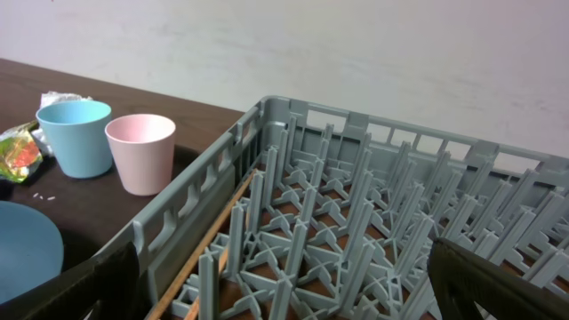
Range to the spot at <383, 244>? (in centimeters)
32.7
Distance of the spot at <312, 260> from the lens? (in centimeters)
28.9
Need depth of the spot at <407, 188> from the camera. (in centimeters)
41.0
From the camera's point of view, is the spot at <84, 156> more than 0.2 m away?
yes
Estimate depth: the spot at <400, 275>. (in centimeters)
28.9
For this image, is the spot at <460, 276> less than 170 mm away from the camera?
yes
